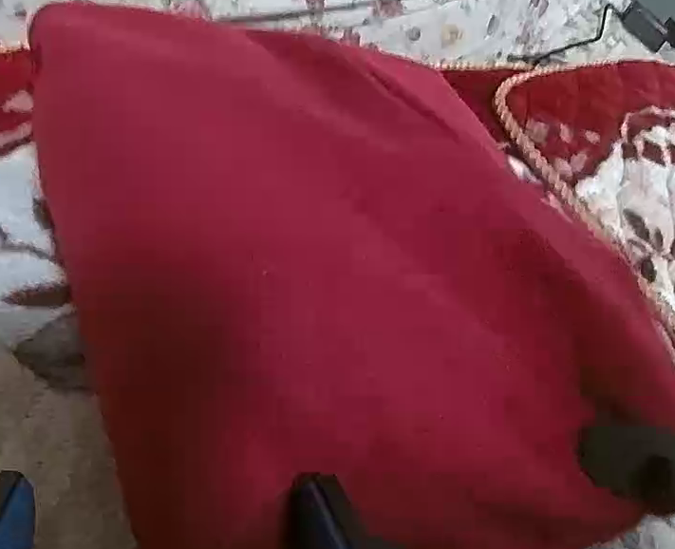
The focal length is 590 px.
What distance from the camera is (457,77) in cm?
52.1

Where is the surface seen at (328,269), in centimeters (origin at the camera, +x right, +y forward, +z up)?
(-0.2, 14.5, 0.1)

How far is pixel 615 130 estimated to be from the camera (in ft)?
1.64

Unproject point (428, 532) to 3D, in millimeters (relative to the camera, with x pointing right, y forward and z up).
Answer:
(23, 123, -56)

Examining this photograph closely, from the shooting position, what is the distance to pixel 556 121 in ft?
1.63

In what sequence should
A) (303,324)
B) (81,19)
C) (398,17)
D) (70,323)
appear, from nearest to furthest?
(303,324) → (70,323) → (81,19) → (398,17)

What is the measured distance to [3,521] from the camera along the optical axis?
3.18 inches

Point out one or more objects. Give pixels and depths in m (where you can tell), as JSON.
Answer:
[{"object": "dark red garment", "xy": [313, 260], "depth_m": 0.145}, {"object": "thin cable", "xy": [600, 33]}]

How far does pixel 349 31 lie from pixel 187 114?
33.4 cm

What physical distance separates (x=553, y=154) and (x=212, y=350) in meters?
0.43

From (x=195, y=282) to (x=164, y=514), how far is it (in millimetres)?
53

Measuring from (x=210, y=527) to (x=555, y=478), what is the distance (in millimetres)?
92

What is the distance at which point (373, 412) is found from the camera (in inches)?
5.01

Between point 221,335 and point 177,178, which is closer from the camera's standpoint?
point 221,335

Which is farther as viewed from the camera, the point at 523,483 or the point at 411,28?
the point at 411,28

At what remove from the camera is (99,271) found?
0.14 meters

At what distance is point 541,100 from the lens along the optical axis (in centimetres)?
50.7

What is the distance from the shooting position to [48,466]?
0.14m
